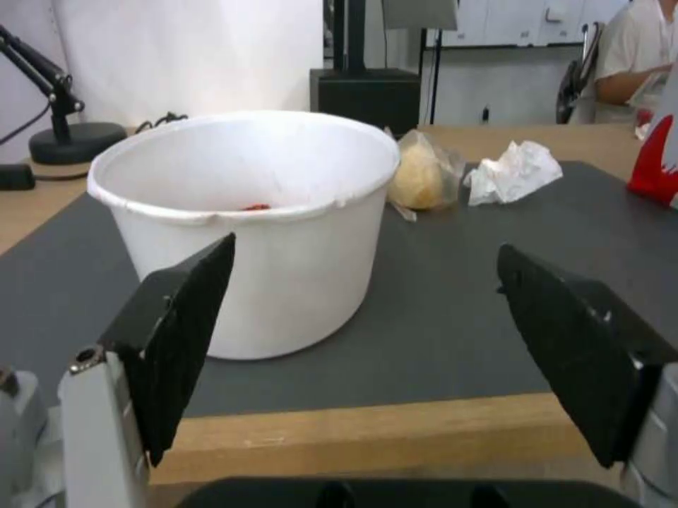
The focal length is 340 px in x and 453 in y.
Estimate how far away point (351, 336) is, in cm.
25.7
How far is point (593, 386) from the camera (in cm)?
8.4
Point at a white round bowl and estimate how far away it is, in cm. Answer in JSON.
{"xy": [254, 226], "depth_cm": 18.2}
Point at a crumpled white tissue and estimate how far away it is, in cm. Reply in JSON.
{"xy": [514, 171], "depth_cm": 41.6}
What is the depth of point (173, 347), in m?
0.087
